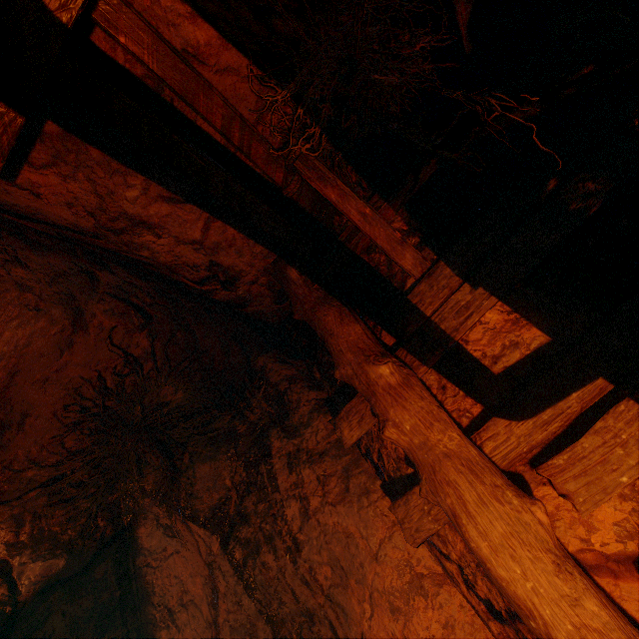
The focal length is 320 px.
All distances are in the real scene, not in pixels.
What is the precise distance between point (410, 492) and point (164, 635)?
3181mm

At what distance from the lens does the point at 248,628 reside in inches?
107

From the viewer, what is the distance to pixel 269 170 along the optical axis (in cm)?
225

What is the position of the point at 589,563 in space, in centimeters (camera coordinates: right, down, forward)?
(126, 114, 149)

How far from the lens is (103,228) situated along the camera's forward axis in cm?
225

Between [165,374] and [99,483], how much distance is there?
108 cm

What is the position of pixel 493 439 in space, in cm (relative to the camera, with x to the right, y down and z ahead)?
(98, 68, 180)

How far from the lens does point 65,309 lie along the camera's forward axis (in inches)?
94.8

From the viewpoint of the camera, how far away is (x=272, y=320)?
362 centimetres

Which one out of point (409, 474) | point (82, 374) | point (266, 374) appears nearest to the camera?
point (409, 474)

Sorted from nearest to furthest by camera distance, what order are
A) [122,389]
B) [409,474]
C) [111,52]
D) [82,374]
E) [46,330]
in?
1. [111,52]
2. [409,474]
3. [46,330]
4. [82,374]
5. [122,389]

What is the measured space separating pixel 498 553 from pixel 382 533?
1.07 m

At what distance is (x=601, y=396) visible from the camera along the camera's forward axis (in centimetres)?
162

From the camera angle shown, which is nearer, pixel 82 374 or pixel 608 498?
pixel 608 498

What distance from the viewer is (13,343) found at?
7.31 feet

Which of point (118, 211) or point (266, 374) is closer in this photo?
point (118, 211)

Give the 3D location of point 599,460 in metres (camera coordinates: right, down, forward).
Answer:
(1.35, 0.68, 1.54)

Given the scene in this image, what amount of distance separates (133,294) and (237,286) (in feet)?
2.96

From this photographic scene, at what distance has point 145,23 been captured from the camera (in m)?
1.53

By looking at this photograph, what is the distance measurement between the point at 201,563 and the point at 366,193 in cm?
385

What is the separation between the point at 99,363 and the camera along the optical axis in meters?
2.62

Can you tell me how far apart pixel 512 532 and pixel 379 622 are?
4.41 feet
